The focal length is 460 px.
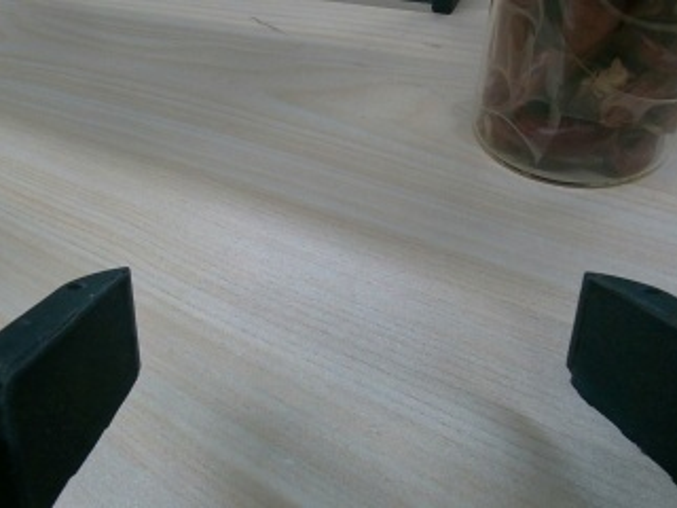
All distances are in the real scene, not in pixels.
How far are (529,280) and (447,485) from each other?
62 millimetres

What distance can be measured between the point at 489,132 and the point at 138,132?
0.14 meters

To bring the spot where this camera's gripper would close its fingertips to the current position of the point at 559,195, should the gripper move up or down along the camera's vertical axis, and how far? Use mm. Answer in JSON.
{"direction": "up", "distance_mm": 25}

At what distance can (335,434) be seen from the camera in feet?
0.37

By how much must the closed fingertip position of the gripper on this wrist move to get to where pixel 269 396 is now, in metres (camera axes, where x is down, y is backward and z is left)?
(0.031, -0.006, 0.020)

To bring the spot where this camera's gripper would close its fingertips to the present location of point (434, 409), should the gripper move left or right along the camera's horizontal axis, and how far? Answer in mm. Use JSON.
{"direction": "right", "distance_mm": 22}

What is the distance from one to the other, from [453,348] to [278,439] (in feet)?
0.17

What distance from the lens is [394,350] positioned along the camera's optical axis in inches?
4.89

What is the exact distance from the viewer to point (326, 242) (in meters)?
0.15

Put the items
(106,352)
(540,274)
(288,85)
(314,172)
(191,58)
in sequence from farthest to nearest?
(191,58)
(288,85)
(314,172)
(540,274)
(106,352)

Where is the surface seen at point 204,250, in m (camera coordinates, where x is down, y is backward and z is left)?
(-0.001, -0.151, 0.045)

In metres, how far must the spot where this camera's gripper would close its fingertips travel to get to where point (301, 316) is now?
0.03

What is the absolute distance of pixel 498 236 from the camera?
0.476 ft

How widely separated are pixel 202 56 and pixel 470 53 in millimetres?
131

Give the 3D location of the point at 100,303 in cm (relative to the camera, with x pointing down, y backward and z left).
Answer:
(0.8, -7.0, 3.7)

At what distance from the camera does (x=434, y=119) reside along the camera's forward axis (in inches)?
7.18

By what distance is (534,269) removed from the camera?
13.6cm

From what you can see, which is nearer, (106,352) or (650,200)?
(106,352)

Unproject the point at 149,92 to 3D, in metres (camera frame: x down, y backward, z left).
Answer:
(-0.078, -0.215, 0.091)

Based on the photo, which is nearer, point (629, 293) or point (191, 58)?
point (629, 293)

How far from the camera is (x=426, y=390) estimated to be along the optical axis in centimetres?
11.7

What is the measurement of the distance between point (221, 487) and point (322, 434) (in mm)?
27

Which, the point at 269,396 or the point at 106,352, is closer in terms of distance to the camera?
the point at 106,352

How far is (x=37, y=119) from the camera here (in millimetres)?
211

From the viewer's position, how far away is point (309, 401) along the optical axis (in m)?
0.12

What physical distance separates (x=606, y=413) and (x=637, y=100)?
9.2cm

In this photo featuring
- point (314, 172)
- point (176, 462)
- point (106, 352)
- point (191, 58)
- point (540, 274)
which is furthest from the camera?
point (191, 58)
